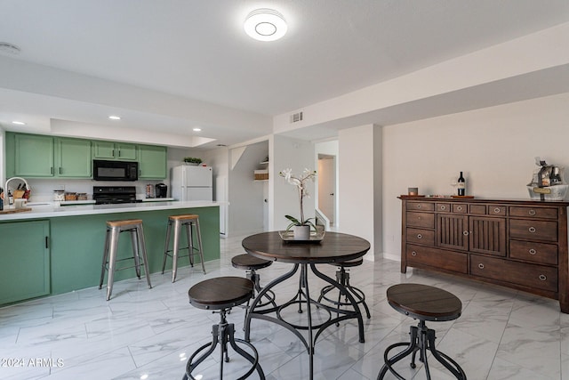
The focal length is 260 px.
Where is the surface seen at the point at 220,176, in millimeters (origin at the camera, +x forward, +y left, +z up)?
(6480, 1608, 333)

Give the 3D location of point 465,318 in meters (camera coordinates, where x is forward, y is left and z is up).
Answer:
(2.34, -1.63, -1.15)

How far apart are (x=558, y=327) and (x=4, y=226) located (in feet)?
16.6

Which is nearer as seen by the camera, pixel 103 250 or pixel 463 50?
pixel 463 50

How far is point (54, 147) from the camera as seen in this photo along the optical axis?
15.6 ft

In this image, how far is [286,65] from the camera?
2.77m

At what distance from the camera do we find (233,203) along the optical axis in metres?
6.29

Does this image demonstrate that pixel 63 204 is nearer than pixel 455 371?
No

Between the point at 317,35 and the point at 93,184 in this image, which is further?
the point at 93,184

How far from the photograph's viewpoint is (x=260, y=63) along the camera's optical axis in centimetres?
272

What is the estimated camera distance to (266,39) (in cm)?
214

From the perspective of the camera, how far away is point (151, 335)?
2.07 m

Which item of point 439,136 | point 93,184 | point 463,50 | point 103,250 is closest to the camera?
point 463,50

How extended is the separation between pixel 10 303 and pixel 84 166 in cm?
324

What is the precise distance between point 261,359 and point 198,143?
5.06 m

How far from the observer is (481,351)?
186cm

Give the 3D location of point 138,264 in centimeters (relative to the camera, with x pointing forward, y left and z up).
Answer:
(319, 179, -92)

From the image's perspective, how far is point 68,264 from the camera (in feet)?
9.46

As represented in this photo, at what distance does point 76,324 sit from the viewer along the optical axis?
2.23m

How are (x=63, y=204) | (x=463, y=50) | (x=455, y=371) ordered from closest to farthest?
1. (x=455, y=371)
2. (x=463, y=50)
3. (x=63, y=204)

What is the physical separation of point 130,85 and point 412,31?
3214mm

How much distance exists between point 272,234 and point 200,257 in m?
1.81

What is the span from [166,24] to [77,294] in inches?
115
